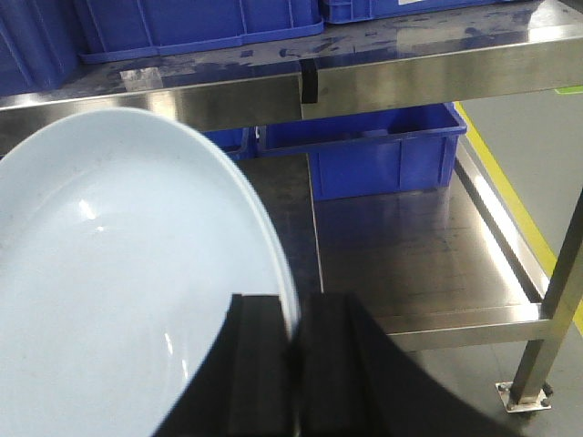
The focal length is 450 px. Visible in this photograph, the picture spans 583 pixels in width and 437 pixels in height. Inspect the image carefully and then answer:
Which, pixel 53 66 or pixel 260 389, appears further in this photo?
pixel 53 66

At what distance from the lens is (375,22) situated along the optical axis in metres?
0.656

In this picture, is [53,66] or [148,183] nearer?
[148,183]

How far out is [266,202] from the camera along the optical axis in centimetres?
50.0

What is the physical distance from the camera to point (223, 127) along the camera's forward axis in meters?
0.549

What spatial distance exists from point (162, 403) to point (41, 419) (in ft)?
0.148

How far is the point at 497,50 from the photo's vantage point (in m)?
0.502

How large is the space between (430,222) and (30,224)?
3.304 ft

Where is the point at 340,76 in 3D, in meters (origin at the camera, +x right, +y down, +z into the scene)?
(0.053, -0.151, 0.514)

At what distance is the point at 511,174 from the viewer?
1.816 m

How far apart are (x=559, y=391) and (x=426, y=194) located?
1.879 ft

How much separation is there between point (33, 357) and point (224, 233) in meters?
0.085

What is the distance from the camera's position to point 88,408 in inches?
6.20

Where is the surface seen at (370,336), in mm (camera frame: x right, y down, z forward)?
(16, 26, 94)

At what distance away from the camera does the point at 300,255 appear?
1.419ft

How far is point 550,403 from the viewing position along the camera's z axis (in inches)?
40.23

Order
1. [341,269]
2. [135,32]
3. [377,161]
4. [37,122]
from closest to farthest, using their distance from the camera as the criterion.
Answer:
[37,122]
[135,32]
[341,269]
[377,161]

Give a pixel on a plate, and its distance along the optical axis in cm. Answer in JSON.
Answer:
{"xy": [119, 274], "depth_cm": 17.2}
